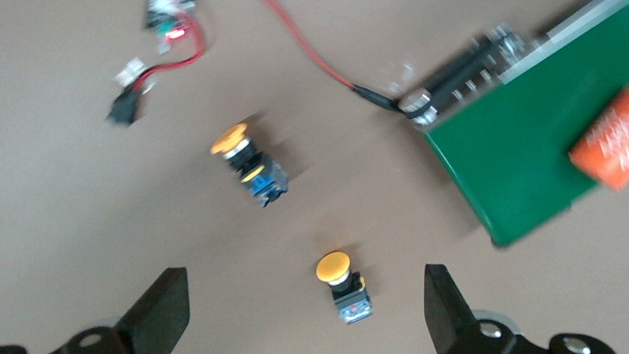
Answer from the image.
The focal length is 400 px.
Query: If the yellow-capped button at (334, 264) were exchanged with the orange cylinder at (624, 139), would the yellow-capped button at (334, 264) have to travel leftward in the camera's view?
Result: no
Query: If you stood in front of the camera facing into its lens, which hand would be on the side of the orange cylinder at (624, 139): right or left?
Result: left
